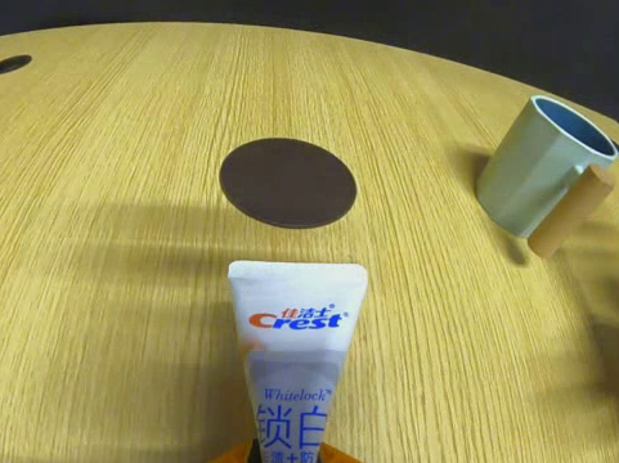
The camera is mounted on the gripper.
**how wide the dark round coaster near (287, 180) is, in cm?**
9.9 cm.

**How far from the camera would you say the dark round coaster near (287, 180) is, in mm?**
289 mm.

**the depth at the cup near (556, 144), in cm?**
22.4 cm.

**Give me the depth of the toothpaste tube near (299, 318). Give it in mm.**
137 mm.

